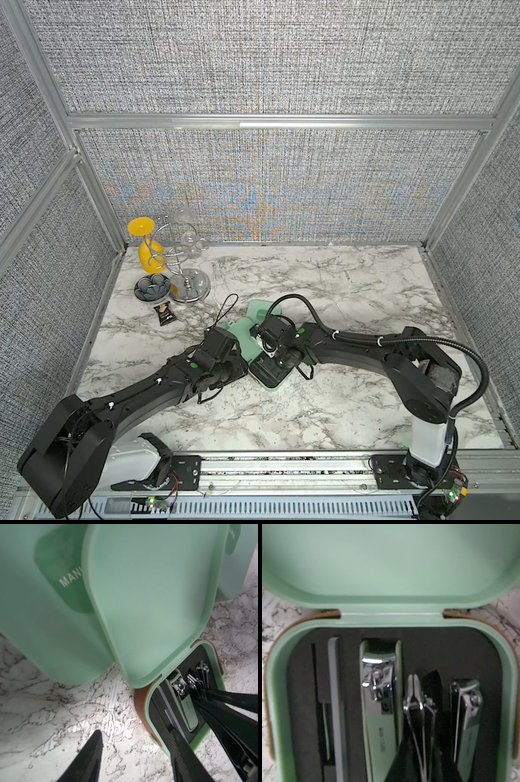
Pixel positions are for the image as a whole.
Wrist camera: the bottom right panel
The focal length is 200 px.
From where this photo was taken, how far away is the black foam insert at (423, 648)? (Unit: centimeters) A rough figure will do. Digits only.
9
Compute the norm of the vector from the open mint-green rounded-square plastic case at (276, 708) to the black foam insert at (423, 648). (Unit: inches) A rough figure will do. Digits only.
3
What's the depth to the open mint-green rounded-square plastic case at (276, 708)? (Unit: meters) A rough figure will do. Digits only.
0.10
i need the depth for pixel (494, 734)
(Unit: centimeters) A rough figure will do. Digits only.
10
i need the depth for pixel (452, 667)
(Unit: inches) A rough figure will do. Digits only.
4
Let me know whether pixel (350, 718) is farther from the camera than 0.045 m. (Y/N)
Y
